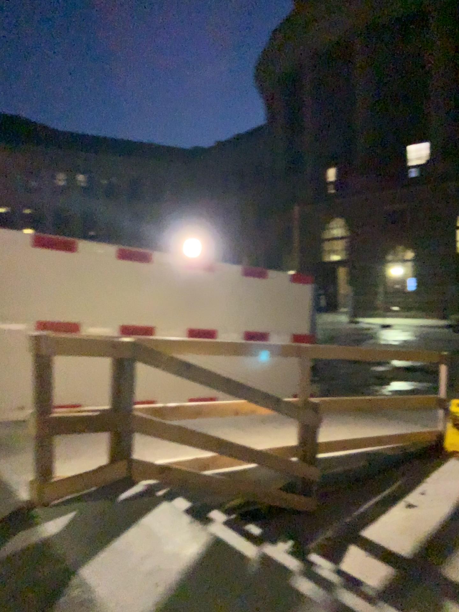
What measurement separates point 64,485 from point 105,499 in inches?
15.7

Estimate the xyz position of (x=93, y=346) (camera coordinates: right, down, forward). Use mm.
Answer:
(-921, 322, 3502)

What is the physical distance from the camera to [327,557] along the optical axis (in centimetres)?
390

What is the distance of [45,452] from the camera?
10.8 ft

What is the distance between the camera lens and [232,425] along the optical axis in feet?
14.7

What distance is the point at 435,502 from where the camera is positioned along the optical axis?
15.8 feet

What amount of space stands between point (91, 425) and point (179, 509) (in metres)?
0.85

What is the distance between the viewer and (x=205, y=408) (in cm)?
430

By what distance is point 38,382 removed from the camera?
324cm

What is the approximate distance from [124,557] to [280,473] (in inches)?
93.7

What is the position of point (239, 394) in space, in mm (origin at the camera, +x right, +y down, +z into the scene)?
(88, 789, 4262)

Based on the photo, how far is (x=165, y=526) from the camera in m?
2.86

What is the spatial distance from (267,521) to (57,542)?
6.75 ft

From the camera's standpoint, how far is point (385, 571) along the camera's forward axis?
147 inches

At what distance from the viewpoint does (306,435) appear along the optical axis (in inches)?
189

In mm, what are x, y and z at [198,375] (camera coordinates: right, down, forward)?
(-233, 588, 3977)
